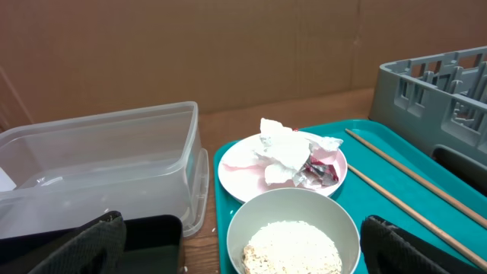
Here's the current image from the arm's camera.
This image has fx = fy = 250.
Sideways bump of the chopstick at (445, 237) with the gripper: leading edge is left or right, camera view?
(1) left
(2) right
2
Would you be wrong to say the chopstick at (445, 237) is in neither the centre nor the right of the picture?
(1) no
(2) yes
2
